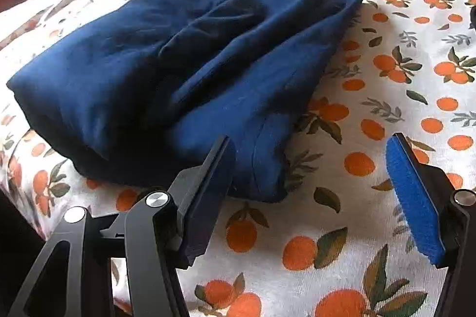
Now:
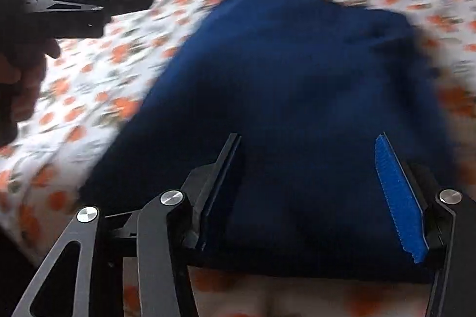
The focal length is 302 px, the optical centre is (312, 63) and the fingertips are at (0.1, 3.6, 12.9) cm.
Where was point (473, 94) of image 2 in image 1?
[410, 61]
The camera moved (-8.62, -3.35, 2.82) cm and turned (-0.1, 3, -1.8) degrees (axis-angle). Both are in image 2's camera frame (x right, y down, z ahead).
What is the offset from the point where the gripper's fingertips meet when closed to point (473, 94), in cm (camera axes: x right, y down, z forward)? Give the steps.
Match in image 1: (410, 61)
Lens distortion: too large to triangulate
Estimated depth ~ 29.4 cm
Right of the camera ~ 17.5 cm
Down from the camera ~ 3.3 cm
Offset = (right, down, depth) - fingertips = (17.5, 3.3, 29.4) - (0.1, 3.6, 12.9) = (17.4, -0.3, 16.5) cm
If I closed now, would that point be between the fingertips? no
